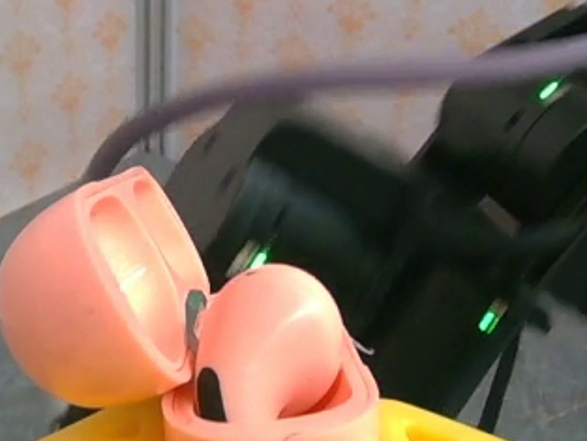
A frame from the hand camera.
[request] Camera distance of the surface at (359, 237)?
[reply] 8.6 inches
[request] How far does the camera sit from the surface at (456, 119)?
[reply] 10.0 inches
[request] Is the surface at (467, 0) more remote from the camera than the surface at (137, 316)?
[reply] yes
[request] Tell me the distance from the camera to the surface at (571, 134).
[reply] 8.2 inches
[request] What's the spatial distance between the surface at (456, 119) and the surface at (359, 237)?
[reply] 2.5 inches
